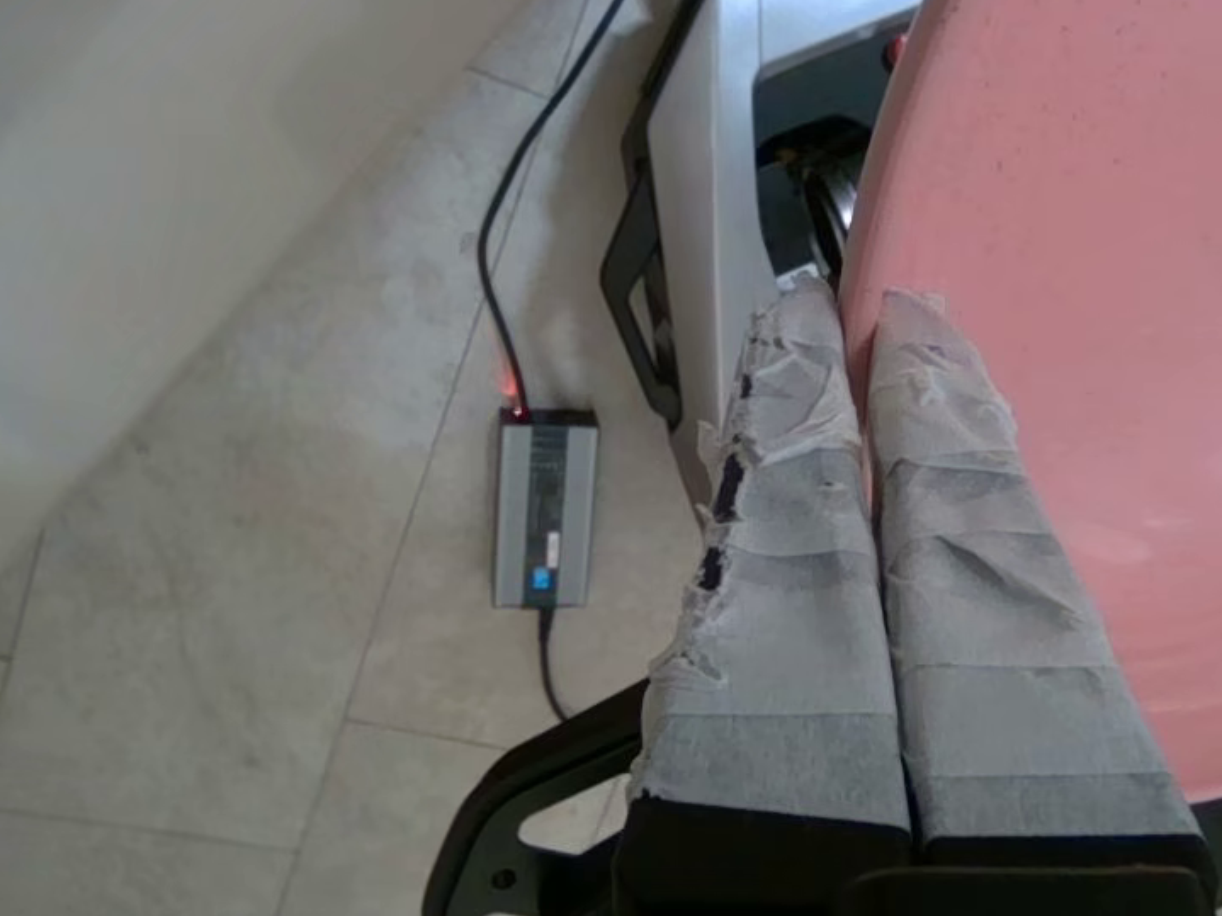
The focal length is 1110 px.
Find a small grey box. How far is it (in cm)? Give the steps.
Location: (551, 441)
Edge pixels: (497, 506), (592, 511)
Size in the image = √((592 - 497)² + (511 - 506)²) = 95 px
Physical size ≈ 9.8 cm
Depth = focal length · physical size / size in the image = 1110 · 9.8 / 95 = 114.5 cm
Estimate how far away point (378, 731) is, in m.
1.24
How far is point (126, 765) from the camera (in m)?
1.18
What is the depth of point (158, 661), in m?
1.15
